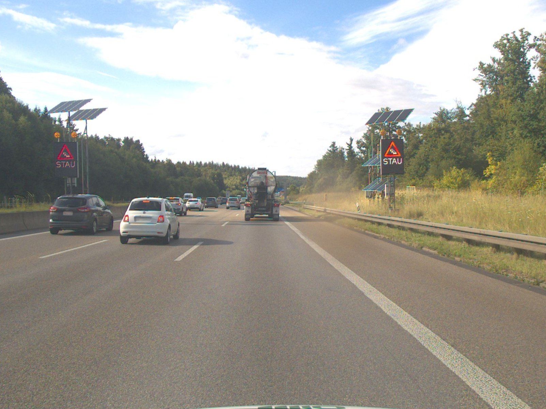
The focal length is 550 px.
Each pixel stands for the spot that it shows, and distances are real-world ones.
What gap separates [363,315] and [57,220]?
16653 mm

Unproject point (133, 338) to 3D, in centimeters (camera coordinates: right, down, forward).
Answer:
(-154, 141, 606)

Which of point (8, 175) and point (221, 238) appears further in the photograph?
point (8, 175)

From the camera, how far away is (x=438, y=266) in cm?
1288

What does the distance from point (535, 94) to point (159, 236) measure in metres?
60.3

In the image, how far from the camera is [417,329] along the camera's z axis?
21.5ft

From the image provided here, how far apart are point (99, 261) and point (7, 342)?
7620mm

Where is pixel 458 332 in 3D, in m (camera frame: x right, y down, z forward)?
(2.15, 1.41, 6.38)

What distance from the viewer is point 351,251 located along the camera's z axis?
16553 millimetres

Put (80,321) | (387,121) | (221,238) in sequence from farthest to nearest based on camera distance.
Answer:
(387,121) → (221,238) → (80,321)

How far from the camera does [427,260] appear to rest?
46.0 ft

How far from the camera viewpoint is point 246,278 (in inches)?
412

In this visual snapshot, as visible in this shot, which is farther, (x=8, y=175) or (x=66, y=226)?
(x=8, y=175)

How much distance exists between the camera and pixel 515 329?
6.62 meters

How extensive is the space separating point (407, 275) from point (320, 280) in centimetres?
200

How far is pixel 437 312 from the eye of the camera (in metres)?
7.66

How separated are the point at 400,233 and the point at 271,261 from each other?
31.7ft

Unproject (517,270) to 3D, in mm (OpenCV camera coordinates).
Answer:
(5161, 1334, 11664)

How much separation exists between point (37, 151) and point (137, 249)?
65670 mm

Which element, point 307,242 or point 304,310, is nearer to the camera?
point 304,310

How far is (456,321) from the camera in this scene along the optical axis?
276 inches

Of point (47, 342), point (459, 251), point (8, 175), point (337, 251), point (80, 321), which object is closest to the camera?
point (47, 342)

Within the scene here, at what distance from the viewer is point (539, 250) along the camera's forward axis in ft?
37.9
